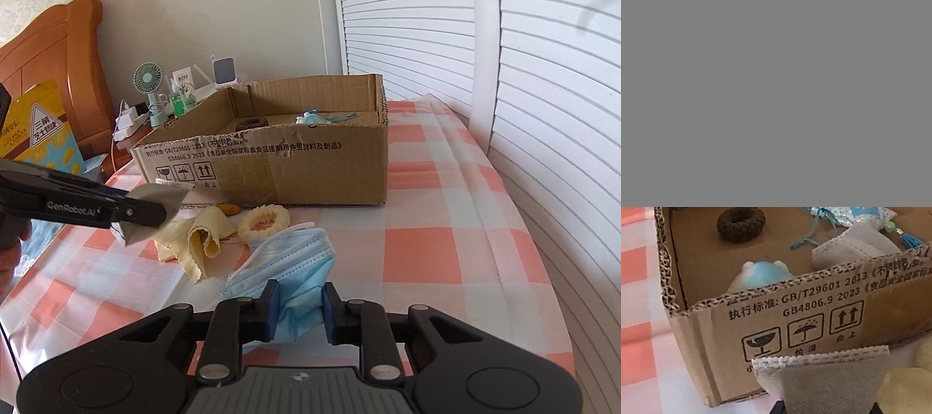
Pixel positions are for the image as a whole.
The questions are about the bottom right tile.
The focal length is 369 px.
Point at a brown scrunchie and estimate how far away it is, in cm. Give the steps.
Position in the image: (740, 224)
Edges: (716, 228), (766, 220)
Size in pixels = √((766 − 716)² + (228 − 220)²) = 51 px
Physical size ≈ 4.4 cm
Distance from the camera = focal length × physical size / size in pixels = 369 × 4.4 / 51 = 31.8 cm
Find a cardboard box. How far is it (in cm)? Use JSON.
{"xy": [881, 307], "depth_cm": 21.0}
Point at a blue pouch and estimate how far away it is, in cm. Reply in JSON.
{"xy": [852, 211], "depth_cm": 30.7}
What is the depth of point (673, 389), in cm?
21.5
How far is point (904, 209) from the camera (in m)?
0.37
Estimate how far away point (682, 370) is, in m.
0.23
